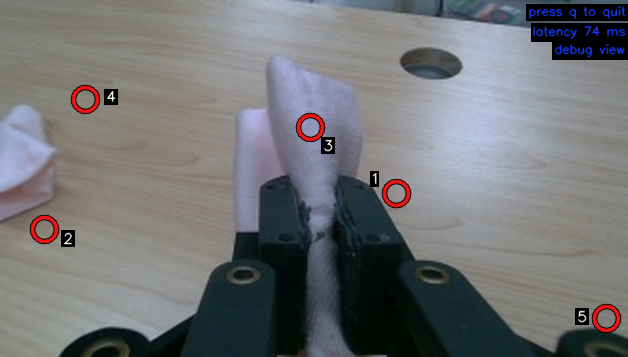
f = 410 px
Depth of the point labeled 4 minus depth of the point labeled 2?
90 mm
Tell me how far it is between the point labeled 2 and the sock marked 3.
197 mm
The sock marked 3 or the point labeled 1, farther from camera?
The point labeled 1
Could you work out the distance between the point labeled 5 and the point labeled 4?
365 mm
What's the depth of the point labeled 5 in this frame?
199 mm
